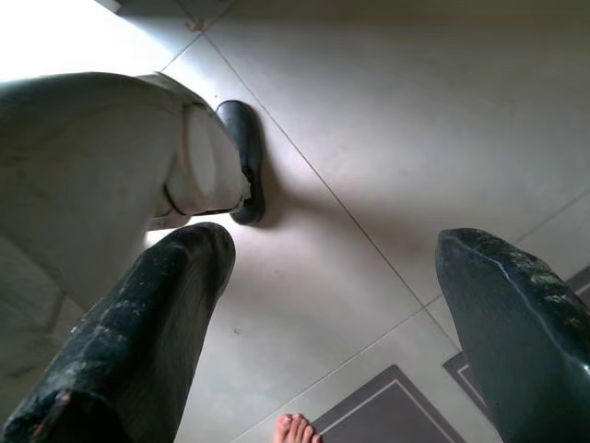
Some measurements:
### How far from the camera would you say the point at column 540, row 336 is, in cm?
6.1 cm

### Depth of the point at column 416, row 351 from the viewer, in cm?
67.3 cm

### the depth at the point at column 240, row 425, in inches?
28.3 in

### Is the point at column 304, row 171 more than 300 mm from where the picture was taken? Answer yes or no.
yes

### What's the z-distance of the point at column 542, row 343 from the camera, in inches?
2.4 in

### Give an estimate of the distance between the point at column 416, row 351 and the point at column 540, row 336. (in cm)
67.6 cm

